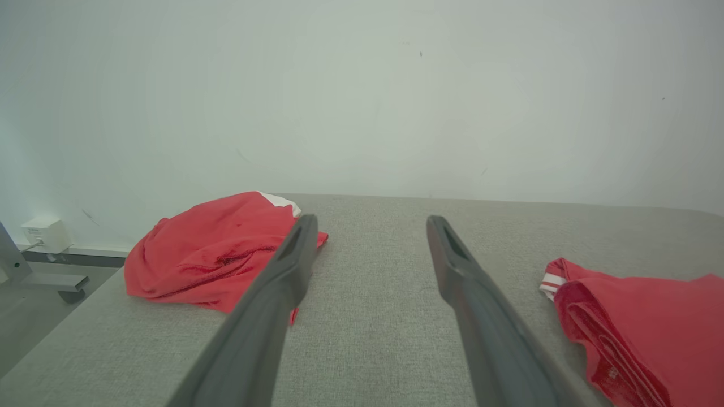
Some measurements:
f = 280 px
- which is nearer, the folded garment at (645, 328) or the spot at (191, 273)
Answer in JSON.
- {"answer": "folded garment at (645, 328)"}
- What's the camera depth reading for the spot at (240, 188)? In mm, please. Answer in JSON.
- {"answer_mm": 668}
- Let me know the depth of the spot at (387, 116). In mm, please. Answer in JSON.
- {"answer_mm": 596}
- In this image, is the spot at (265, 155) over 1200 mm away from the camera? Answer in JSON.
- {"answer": false}
